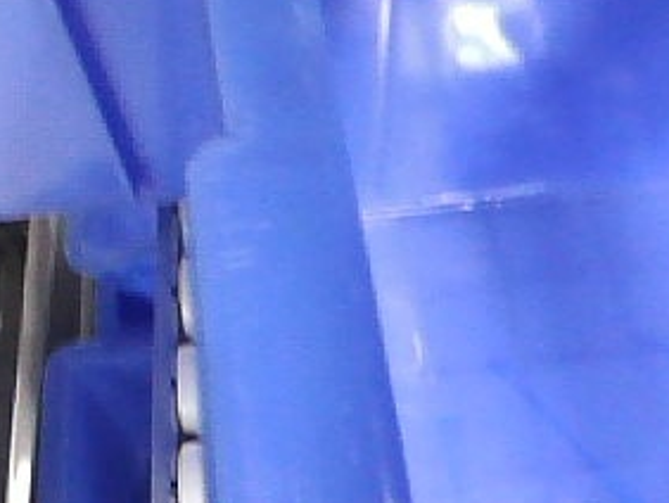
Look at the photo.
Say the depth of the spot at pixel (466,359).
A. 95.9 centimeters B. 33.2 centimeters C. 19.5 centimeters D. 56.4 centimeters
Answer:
B. 33.2 centimeters
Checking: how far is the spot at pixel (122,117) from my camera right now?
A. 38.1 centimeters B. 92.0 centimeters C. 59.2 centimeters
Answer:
A. 38.1 centimeters
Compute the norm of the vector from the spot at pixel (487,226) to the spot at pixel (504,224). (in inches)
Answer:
0.2 inches
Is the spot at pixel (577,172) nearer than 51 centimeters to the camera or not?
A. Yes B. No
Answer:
A. Yes
